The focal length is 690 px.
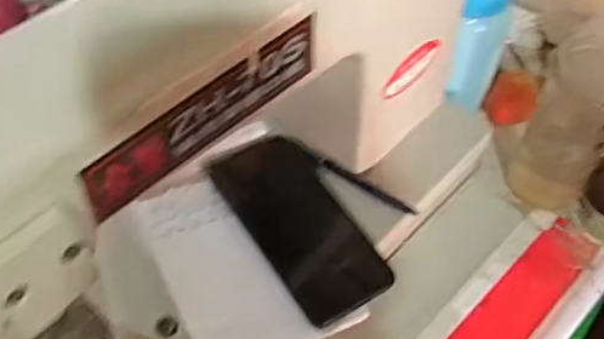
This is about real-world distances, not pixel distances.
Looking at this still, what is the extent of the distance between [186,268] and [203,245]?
23 mm

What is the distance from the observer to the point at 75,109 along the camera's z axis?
1.020 ft

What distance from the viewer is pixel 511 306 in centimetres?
55.5

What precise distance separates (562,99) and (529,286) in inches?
6.00

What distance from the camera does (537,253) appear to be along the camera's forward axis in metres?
0.591

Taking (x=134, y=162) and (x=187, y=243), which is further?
(x=187, y=243)

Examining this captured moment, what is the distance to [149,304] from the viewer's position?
504 mm

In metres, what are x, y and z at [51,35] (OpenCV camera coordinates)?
(-0.116, -0.061, 0.318)

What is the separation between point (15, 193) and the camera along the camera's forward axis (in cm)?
29.9

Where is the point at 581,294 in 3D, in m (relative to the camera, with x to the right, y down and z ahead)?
(0.231, 0.105, 0.571)

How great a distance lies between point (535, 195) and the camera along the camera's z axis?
0.640m

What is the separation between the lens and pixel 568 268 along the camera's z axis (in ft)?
1.888

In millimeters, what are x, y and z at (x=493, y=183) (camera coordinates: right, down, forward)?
(176, 14, 641)

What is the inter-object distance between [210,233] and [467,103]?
28.0cm

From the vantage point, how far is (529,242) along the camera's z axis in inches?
23.61

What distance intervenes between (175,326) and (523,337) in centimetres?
26.9

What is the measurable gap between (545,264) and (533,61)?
21.9 centimetres

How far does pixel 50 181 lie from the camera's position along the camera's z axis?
0.311 m

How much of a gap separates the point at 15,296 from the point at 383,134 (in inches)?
13.54
